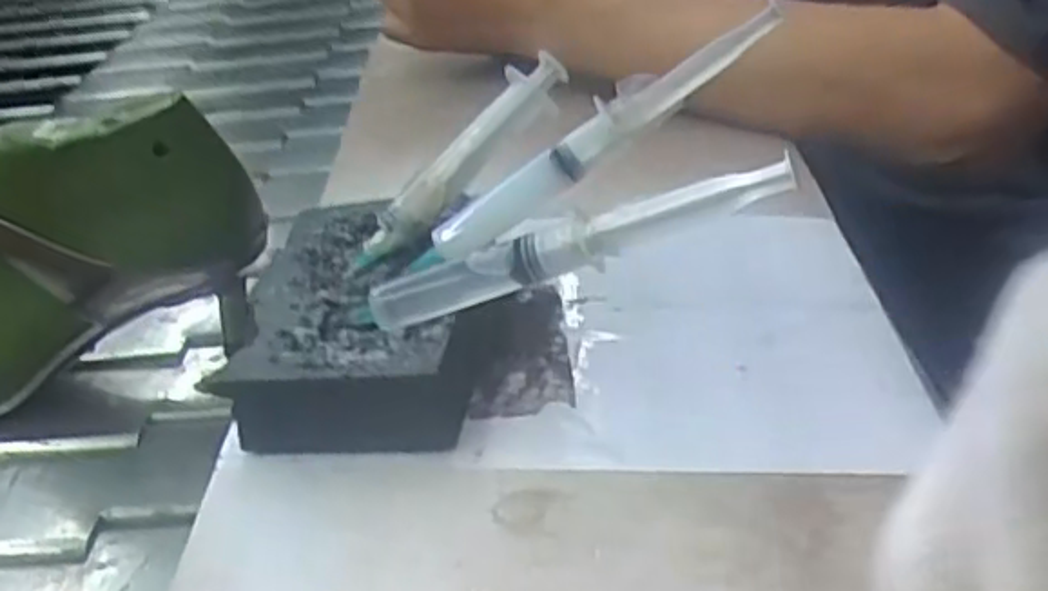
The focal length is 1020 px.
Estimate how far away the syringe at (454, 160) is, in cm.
39.9
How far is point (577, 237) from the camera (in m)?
0.333
